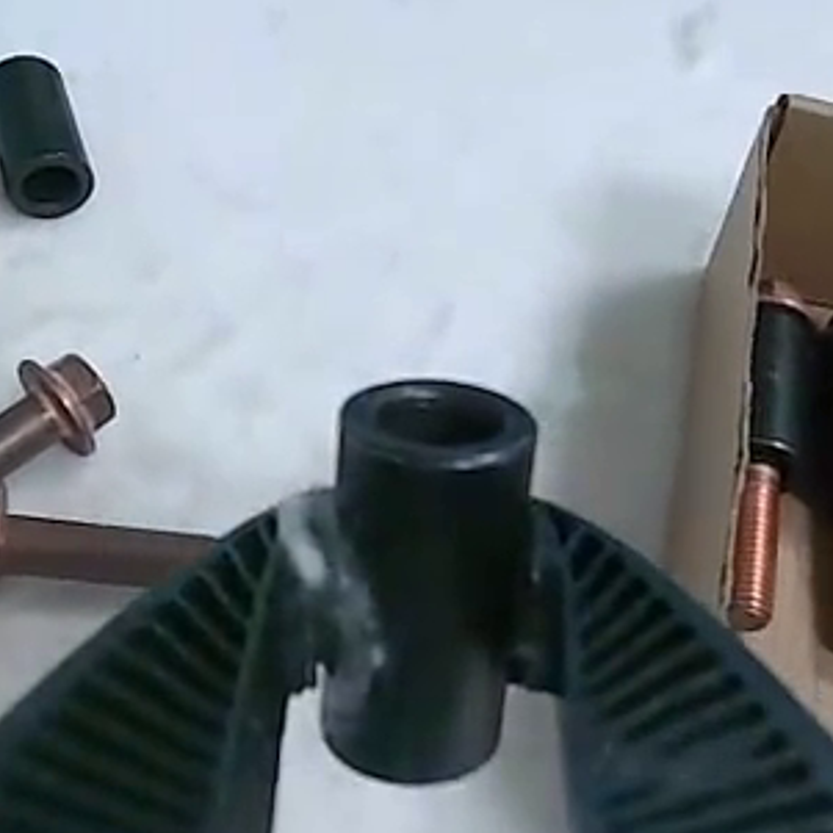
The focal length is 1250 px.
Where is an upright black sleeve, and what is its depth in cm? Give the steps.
Position in the image: (433, 560)
Endpoints: (361, 579), (527, 588)
Span in pixels = √((527 − 361)² + (588 − 579)²) = 166 px
Real span ≈ 1.7 cm
Depth = focal length × real span ÷ span in pixels = 1250 × 1.7 ÷ 166 = 12.8 cm
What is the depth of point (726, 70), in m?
0.344
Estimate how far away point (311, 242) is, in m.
0.282
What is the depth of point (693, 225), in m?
0.303
